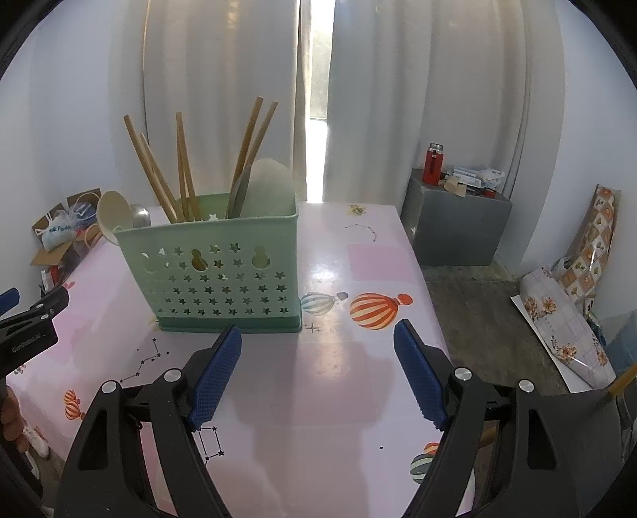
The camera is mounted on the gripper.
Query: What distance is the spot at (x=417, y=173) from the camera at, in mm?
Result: Looks like 1038 millimetres.
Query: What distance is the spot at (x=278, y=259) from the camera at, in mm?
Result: Looks like 210 millimetres.
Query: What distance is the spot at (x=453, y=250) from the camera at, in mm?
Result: Looks like 1074 millimetres.
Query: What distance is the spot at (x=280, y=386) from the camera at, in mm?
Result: Looks like 218 millimetres.
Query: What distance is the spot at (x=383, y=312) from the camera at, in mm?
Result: Looks like 295 millimetres.
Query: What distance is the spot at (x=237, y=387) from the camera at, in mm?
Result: Looks like 213 millimetres.
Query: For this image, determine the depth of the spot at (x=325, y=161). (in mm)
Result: Its depth is about 1094 millimetres.
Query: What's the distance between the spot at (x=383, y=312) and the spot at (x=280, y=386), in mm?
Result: Best guess: 153 millimetres.
